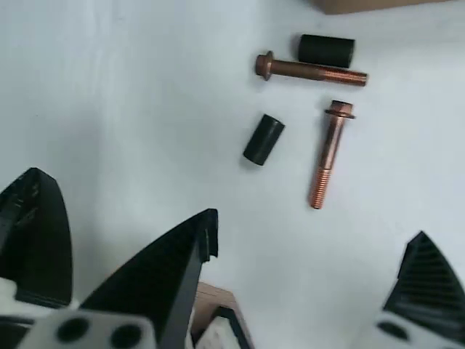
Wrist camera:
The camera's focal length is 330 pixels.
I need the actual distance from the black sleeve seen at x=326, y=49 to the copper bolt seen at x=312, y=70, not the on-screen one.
~1.6 cm
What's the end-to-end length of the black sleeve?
~3.5 cm
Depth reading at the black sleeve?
~20.7 cm
